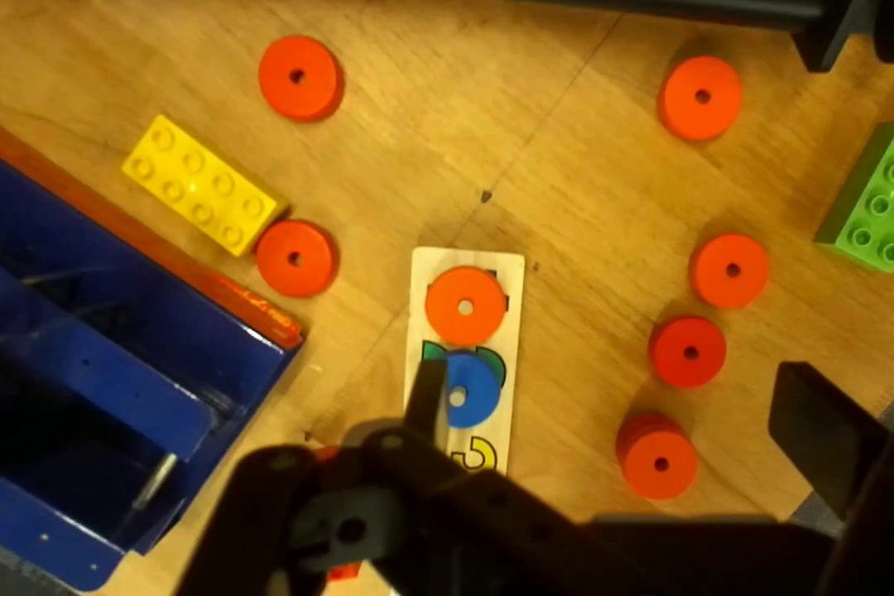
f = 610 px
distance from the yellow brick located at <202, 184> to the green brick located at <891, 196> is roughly 309 millimetres
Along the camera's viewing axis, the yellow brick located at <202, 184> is 270 millimetres out.
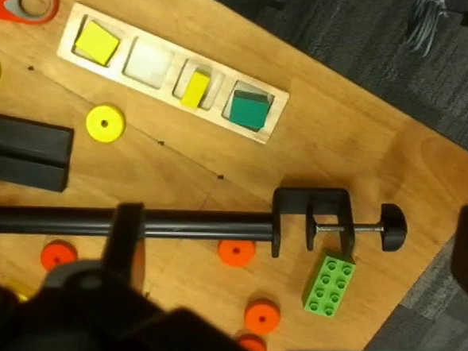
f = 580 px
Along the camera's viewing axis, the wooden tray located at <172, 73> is 541 millimetres out.
